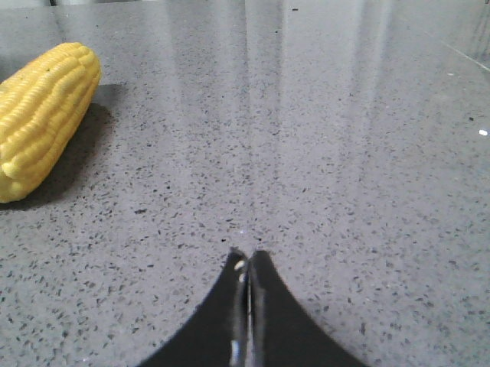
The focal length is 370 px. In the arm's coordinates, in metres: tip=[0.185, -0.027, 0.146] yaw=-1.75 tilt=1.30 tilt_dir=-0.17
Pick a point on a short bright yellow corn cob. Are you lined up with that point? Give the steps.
Short bright yellow corn cob: pixel (47, 97)
Going straight down, the gripper lands at: (255, 343)
Error right in the image ~ -0.114 m
Error up in the image ~ 0.130 m
Image right, in the arm's axes = (cos(yaw), sin(yaw)) = (cos(-1.75), sin(-1.75)) = (-0.178, -0.984)
Image up, in the arm's axes = (-sin(yaw), cos(yaw)) = (0.984, -0.178)
Move = error right * image right + error up * image up = -0.114 * (-0.178, -0.984) + 0.130 * (0.984, -0.178) = (0.148, 0.089) m
New position = tip + move = (0.185, -0.027) + (0.148, 0.089) = (0.333, 0.062) m
Length of the move = sqrt(0.148**2 + 0.089**2) = 0.173 m
Lined up (within 0.02 m)? 0.173 >= 0.02, so no
